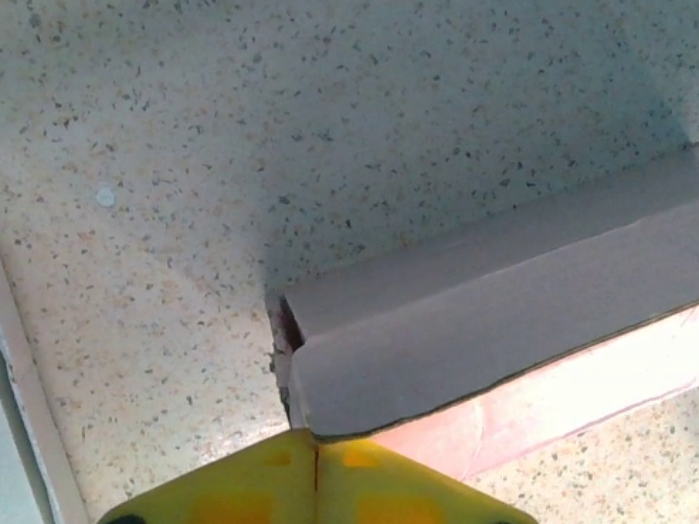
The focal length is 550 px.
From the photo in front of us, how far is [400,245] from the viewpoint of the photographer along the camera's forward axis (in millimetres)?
244

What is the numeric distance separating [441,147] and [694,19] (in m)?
0.13

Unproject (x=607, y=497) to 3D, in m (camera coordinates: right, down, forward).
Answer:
(0.130, 0.120, 0.288)

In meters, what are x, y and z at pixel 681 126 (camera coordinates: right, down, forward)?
(0.150, -0.061, 0.258)

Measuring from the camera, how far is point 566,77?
9.62 inches

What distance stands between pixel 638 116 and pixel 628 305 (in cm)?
18.6

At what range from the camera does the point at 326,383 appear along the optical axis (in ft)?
0.29

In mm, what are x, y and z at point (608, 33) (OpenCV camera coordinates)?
(112, -99, 244)

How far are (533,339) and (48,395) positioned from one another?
212 millimetres

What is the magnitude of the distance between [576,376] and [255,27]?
0.594ft

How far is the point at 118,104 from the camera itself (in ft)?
0.70

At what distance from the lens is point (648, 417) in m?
0.28

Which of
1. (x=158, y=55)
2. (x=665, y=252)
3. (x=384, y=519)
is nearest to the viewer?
(x=384, y=519)

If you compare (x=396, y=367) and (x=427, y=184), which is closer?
(x=396, y=367)

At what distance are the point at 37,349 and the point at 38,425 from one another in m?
0.03

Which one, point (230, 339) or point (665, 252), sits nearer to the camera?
point (665, 252)

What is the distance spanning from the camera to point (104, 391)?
0.759 feet

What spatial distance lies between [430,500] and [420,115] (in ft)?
0.62

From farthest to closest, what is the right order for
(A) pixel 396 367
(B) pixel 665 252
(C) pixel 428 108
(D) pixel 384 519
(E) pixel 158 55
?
(C) pixel 428 108 > (E) pixel 158 55 > (B) pixel 665 252 > (A) pixel 396 367 > (D) pixel 384 519

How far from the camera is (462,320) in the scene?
10.0 cm

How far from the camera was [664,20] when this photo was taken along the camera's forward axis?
248 millimetres

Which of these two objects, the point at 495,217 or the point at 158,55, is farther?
the point at 495,217

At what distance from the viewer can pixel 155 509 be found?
2.51 inches
